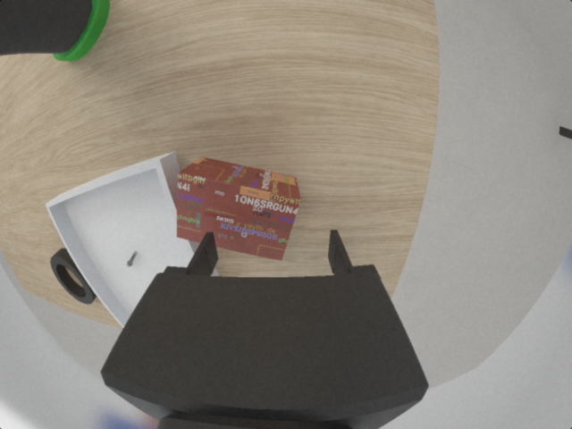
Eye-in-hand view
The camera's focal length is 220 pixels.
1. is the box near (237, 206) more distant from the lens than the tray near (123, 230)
no
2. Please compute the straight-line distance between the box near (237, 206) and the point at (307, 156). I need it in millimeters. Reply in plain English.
Going straight from the box near (237, 206) to the point at (307, 156) covers 79 mm.
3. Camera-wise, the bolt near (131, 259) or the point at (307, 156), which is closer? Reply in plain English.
In the comparison between the bolt near (131, 259) and the point at (307, 156), the closer to the camera is the point at (307, 156).
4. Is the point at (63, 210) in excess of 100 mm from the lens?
yes
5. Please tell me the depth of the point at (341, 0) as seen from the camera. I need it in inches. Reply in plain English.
The point at (341, 0) is at a depth of 4.8 in.
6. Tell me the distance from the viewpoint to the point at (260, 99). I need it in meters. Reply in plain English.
The z-distance from the camera to the point at (260, 99) is 0.167 m.
